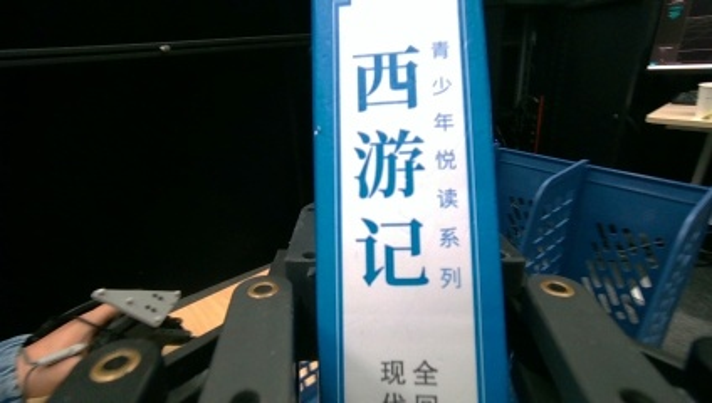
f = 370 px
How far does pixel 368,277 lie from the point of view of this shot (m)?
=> About 0.067 metres
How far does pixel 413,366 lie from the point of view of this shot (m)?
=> About 0.065 metres
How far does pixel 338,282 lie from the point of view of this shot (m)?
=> About 0.068 metres
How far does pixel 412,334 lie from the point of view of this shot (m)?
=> About 0.066 metres
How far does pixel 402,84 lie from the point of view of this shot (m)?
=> About 0.070 metres
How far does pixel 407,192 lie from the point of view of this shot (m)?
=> About 0.068 metres
